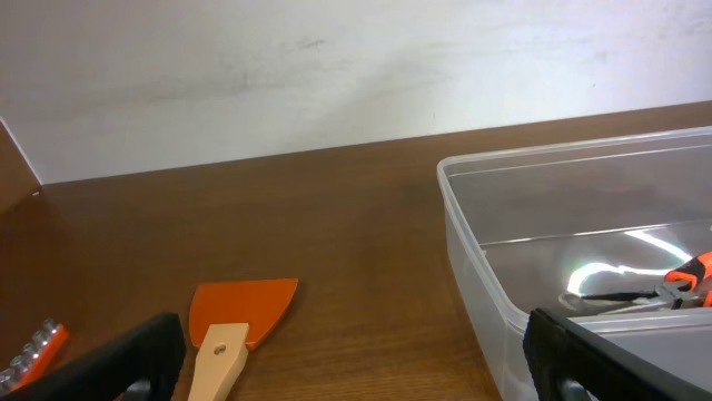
pre-approach end effector alignment for the screwed cream handle ... 0.10 m left, 0.15 m down
the screwed cream handle observed depth ... 0.27 m
distance, fingertips to the scraper ... 0.25 m
the container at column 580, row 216 forward distance from tips along the gripper's pointing direction ... 0.24 m
gripper lateral delta to the container ... 0.22 m right
distance from fingertips to the pliers ... 0.30 m
